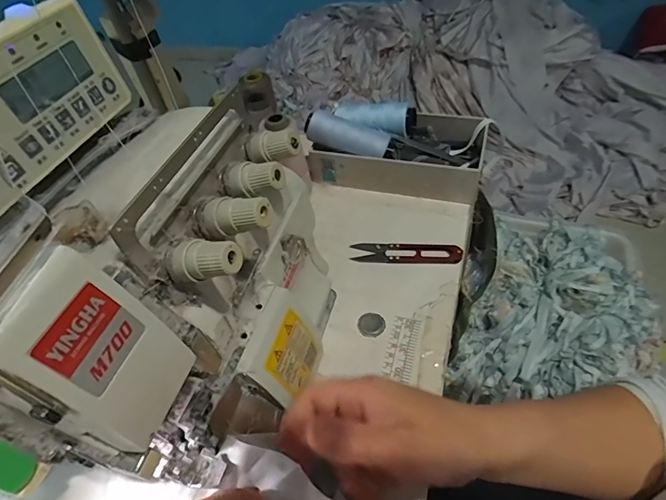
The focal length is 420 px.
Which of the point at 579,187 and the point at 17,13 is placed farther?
the point at 579,187

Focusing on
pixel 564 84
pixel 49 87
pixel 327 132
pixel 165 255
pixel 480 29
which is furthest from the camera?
pixel 564 84

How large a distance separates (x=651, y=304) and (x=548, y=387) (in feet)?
0.955

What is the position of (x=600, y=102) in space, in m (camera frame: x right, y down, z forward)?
(1.353, -0.745, 2.097)

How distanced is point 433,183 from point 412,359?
0.221 metres

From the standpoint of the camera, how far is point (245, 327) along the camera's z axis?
0.946ft

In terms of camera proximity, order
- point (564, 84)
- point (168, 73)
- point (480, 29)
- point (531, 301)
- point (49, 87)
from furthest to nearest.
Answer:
1. point (564, 84)
2. point (480, 29)
3. point (531, 301)
4. point (168, 73)
5. point (49, 87)

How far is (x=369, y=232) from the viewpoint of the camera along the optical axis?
0.483 meters

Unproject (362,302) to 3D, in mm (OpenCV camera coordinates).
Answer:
(30, 54, 426)

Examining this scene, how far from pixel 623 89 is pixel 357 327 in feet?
7.958

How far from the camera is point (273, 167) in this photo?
0.800ft

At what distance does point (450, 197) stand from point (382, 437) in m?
0.350

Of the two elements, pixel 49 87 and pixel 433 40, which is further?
pixel 433 40

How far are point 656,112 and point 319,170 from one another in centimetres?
228.9

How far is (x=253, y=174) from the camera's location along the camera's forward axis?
9.67 inches

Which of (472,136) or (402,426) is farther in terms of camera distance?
(472,136)

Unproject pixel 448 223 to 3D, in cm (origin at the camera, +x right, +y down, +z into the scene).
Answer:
(13.3, -3.1, 48.1)

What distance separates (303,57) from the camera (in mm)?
2052

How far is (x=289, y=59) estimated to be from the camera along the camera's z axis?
2071 mm

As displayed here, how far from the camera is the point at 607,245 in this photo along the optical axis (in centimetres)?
106.0

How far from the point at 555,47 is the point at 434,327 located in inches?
90.07

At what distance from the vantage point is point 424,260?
451 mm

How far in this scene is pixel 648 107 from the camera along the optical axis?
2051 mm
